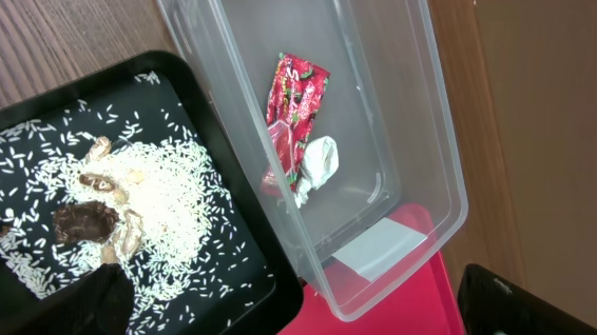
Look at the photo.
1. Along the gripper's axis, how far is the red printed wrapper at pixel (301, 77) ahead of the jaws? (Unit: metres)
0.264 metres.
